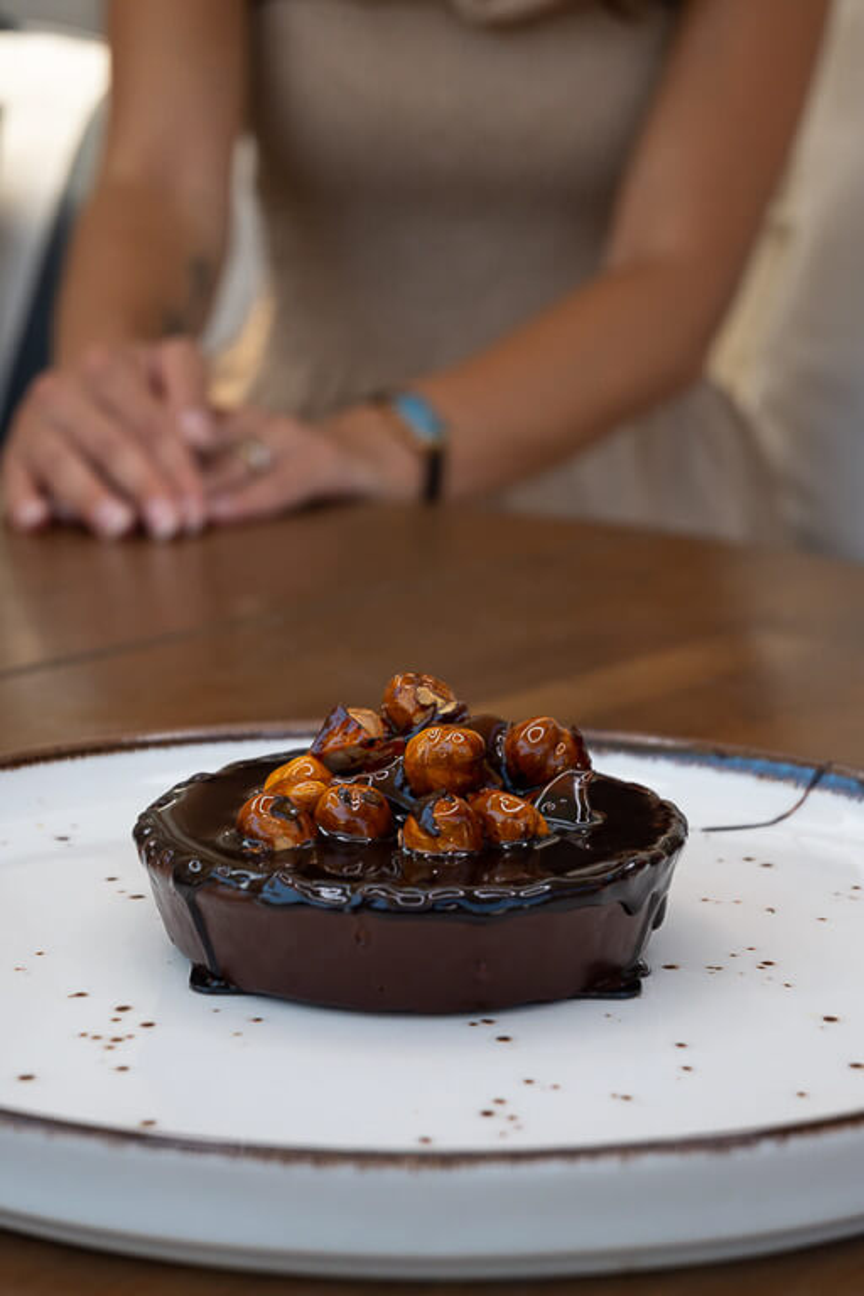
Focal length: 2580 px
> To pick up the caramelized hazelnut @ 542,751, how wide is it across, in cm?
roughly 1.5 centimetres
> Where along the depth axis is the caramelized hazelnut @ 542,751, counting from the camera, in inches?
18.3 inches.
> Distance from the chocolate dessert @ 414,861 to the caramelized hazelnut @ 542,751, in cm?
Roughly 3.5 centimetres.
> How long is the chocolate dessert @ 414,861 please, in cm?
9.3 centimetres end to end.
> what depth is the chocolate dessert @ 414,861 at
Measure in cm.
44.6 centimetres, roughly.
